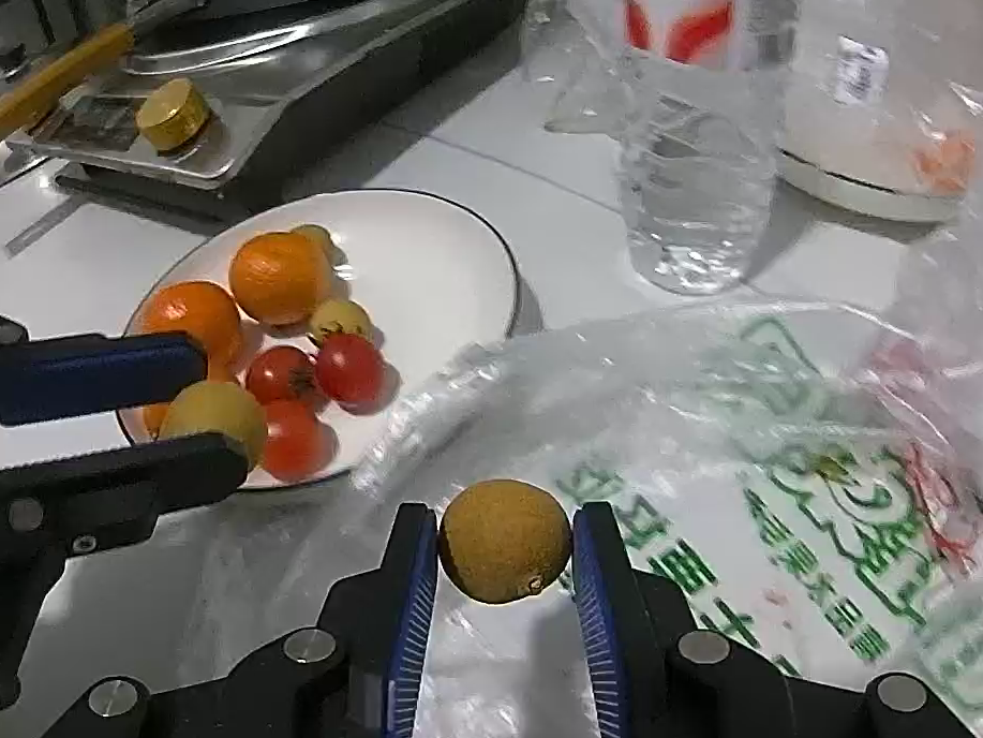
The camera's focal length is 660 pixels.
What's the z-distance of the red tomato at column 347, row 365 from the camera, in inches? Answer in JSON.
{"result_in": 9.4}
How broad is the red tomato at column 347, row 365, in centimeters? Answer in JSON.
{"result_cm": 2.7}
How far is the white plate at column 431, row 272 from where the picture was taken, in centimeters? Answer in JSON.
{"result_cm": 29.7}
